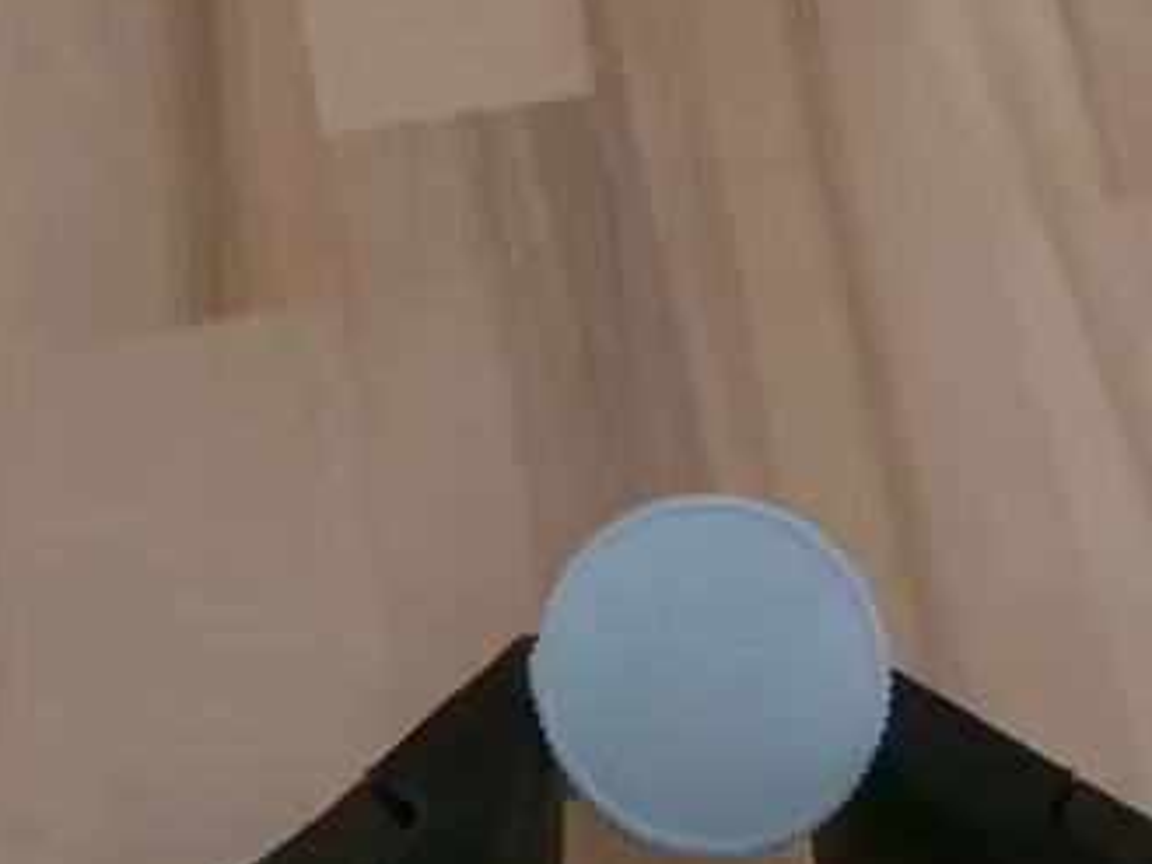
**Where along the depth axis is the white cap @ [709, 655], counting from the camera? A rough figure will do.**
Looks like 3 in.

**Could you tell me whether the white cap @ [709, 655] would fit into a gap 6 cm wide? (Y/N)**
Y

